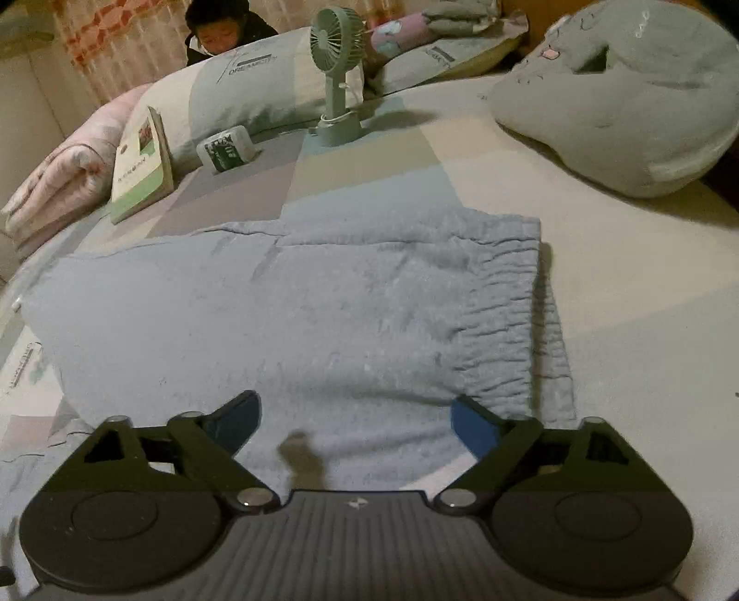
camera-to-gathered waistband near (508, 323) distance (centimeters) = 15
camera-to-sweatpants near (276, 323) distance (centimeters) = 22
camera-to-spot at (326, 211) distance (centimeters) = 31
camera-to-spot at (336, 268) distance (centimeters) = 24
